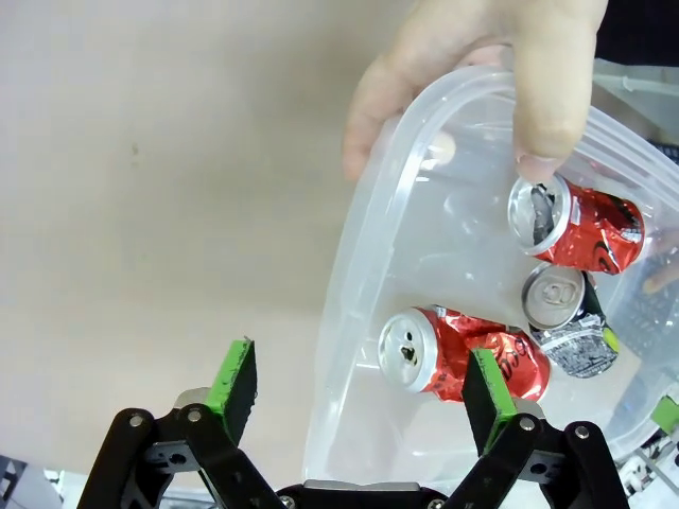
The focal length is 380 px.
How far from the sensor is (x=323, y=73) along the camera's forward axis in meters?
0.28

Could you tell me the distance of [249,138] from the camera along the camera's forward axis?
0.946ft

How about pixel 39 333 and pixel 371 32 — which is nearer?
pixel 371 32

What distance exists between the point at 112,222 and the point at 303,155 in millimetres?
172

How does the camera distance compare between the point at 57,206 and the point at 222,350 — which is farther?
the point at 222,350

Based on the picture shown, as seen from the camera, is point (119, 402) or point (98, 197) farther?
point (119, 402)

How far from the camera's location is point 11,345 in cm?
29.9

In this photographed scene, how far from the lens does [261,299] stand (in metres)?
0.35

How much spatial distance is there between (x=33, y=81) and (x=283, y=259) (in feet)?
0.91

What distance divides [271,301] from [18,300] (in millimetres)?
263

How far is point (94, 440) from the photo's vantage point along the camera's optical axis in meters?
0.37

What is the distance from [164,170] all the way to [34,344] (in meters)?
0.24

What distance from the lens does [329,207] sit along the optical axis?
1.069 feet

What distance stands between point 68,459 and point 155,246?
35.3 cm

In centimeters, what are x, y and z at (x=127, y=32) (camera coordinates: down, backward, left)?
(-17.7, -23.0, 16.4)

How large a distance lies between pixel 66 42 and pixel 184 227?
19.4 cm

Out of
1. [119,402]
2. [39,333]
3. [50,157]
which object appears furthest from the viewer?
[119,402]

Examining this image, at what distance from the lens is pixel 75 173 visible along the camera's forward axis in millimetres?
262

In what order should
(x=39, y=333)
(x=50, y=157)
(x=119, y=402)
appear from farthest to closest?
1. (x=119, y=402)
2. (x=39, y=333)
3. (x=50, y=157)

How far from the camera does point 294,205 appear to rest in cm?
31.9

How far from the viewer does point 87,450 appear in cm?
37.2

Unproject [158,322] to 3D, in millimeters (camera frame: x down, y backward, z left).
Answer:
(59, -331, 170)

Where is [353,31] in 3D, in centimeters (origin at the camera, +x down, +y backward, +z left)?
(-18.3, -27.1, -1.1)
